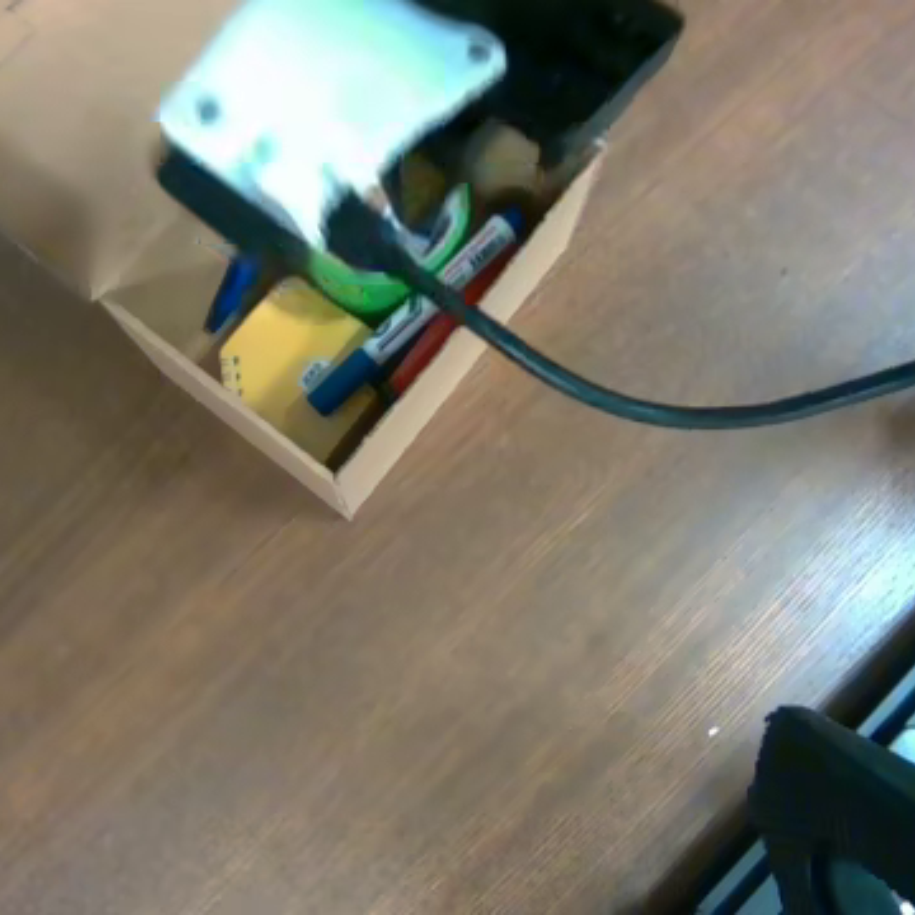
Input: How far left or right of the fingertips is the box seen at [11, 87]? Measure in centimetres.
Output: 16.3 to the left
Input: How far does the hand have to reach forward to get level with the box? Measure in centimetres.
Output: 34.2
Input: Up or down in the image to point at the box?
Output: up
